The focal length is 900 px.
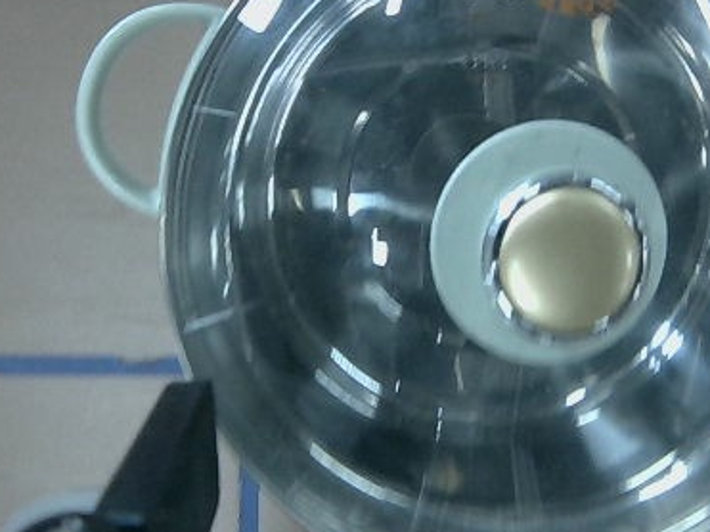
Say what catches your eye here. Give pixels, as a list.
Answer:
- lid (366, 215)

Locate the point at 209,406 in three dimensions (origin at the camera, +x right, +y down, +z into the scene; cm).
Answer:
(-2.2, 2.2, 14.4)

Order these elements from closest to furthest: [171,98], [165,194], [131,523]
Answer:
1. [131,523]
2. [165,194]
3. [171,98]

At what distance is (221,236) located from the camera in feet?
1.000

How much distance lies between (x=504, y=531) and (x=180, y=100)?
0.181 metres

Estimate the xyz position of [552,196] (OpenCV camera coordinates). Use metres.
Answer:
(0.051, -0.018, 0.228)

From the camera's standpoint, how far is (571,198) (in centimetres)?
22.8

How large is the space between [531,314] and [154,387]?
26.1 centimetres

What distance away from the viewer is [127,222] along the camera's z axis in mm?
431

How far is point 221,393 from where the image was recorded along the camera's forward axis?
12.07 inches

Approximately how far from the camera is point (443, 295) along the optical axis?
0.850 feet

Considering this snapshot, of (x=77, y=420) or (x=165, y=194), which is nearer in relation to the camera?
(x=165, y=194)

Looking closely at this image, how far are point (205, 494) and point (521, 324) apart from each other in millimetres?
117

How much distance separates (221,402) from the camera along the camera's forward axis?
30.6 cm

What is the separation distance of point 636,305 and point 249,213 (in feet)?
0.471

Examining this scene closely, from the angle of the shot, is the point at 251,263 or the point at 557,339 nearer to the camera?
the point at 557,339

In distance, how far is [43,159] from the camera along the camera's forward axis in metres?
0.425

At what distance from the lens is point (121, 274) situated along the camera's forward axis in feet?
1.429
